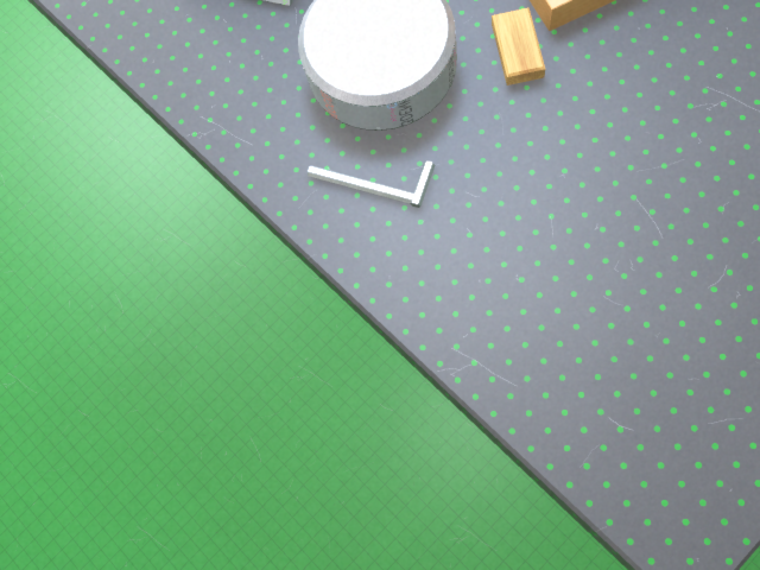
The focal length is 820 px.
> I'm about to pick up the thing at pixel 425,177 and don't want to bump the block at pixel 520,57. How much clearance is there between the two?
6cm
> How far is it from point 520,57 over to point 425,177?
9cm
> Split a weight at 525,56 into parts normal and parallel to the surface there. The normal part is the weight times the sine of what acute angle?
90 deg
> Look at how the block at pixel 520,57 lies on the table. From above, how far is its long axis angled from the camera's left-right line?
80 deg
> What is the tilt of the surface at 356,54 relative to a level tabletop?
0 deg
